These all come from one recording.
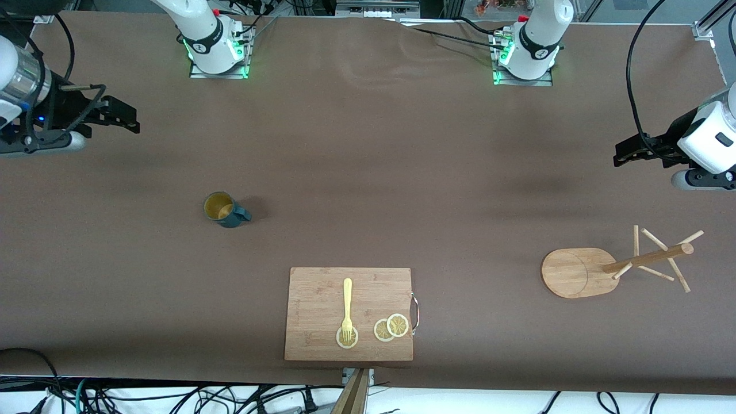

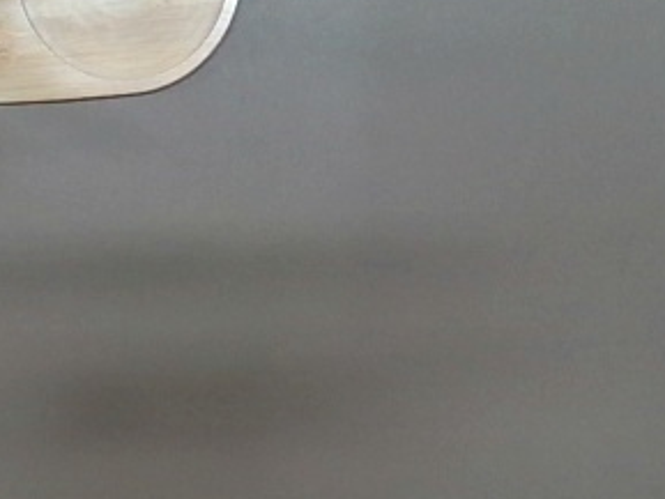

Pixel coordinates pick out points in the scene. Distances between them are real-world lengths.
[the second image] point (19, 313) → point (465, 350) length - 27.8 centimeters
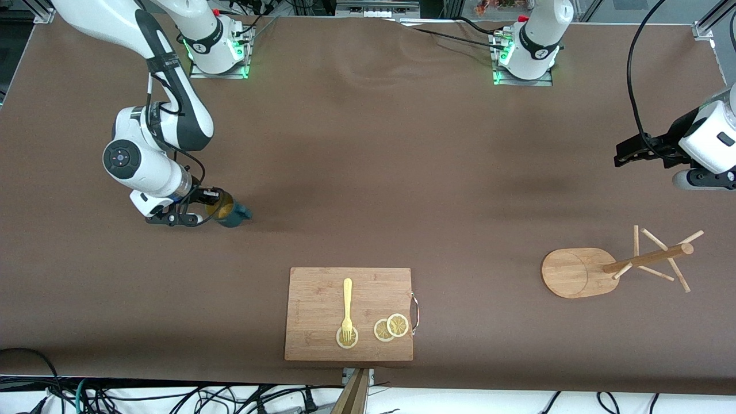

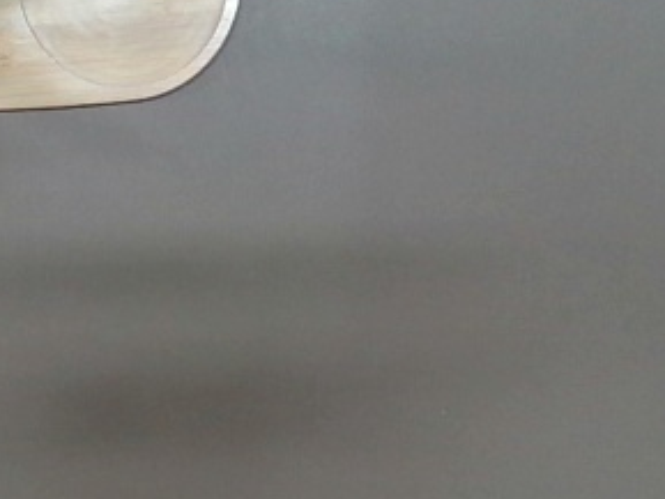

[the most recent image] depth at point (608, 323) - 58.4 centimeters
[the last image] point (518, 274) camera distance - 56.9 centimeters
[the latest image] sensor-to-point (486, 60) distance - 54.0 centimeters
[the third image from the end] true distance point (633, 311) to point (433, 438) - 14.6 centimeters
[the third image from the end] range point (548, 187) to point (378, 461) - 20.0 centimeters
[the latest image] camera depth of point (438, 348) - 57.2 centimeters
